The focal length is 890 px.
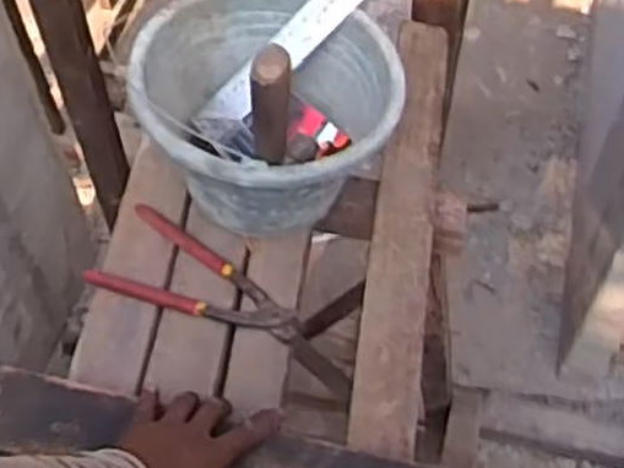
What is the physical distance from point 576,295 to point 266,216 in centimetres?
155.1

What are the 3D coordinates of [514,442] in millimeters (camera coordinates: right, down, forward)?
(498, 513, 2167)

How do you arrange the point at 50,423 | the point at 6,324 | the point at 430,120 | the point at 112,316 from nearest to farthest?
the point at 50,423 < the point at 112,316 < the point at 430,120 < the point at 6,324

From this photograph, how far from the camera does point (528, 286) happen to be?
2463 millimetres

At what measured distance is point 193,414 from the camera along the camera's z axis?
71.1 centimetres

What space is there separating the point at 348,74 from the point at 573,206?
1812 millimetres

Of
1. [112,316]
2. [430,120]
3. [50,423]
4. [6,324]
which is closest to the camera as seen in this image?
[50,423]

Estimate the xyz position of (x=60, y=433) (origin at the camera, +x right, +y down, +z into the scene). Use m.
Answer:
(-0.205, 0.163, 0.740)

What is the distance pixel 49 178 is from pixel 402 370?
153.7 cm

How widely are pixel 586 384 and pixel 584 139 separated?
77.6cm

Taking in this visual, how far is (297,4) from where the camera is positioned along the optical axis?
851mm

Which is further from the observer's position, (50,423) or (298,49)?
(298,49)

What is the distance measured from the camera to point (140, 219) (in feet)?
2.931

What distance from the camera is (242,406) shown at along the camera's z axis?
792 millimetres

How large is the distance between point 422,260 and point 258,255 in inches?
6.31

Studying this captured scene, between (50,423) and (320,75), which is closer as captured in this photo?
(50,423)

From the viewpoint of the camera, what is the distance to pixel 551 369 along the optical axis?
2402 mm

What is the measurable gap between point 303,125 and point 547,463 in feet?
5.138

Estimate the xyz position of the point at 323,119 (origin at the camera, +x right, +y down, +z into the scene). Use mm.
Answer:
(11, -113, 867)

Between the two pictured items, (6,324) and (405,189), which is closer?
(405,189)

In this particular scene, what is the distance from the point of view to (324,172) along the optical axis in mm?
742

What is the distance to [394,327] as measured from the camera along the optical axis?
824mm

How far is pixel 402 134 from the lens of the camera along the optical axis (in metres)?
0.945
